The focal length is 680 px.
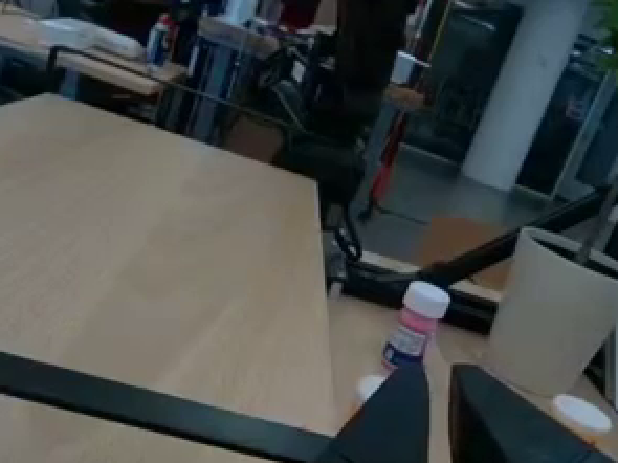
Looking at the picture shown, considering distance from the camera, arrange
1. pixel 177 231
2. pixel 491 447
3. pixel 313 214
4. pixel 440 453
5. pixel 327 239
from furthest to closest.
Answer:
pixel 327 239, pixel 440 453, pixel 313 214, pixel 177 231, pixel 491 447

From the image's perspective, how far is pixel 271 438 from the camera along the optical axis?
0.179 m

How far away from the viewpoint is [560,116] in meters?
4.711

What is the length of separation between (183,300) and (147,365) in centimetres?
4.8

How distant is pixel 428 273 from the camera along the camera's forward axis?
75.9 cm

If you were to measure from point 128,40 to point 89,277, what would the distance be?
2307mm

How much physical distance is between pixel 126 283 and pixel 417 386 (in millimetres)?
169

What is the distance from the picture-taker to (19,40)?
79.53 inches

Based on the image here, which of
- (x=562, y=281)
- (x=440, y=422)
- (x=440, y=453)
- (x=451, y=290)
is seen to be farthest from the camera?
(x=451, y=290)

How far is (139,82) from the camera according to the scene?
208.3 centimetres

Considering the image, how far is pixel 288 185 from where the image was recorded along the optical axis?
47.1 cm

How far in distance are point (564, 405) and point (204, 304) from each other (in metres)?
0.501

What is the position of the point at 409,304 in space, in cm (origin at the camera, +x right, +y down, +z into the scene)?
(8.9, 6.5, 59.0)

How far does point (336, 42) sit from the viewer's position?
63.1 centimetres

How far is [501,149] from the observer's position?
490.4 centimetres

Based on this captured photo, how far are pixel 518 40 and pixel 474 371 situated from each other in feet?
16.727

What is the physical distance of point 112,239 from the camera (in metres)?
0.275

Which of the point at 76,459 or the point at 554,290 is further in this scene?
the point at 554,290

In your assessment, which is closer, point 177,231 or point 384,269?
point 177,231

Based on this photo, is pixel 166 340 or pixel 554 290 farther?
pixel 554 290

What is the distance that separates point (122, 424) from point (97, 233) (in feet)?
0.407

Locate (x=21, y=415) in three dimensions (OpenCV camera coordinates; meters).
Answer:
(-0.065, 0.042, 0.160)

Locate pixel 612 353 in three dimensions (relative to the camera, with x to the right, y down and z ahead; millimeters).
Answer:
(339, 135, 717)
